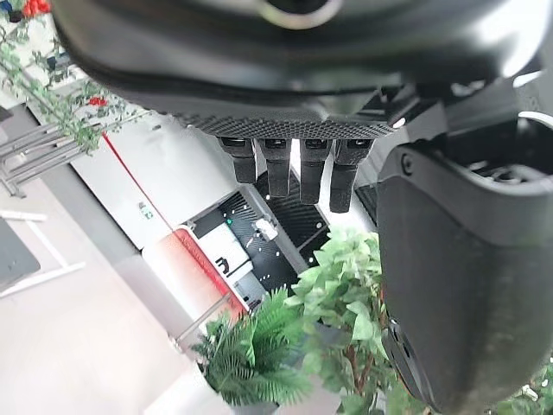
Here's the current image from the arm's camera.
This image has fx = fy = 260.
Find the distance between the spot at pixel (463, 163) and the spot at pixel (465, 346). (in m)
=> 0.050
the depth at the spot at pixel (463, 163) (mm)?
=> 63
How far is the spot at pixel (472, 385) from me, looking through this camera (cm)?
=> 7.8
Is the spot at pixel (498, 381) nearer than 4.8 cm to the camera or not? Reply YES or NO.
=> NO
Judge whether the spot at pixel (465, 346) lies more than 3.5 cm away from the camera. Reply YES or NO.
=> YES
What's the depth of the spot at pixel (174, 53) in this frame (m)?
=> 0.053
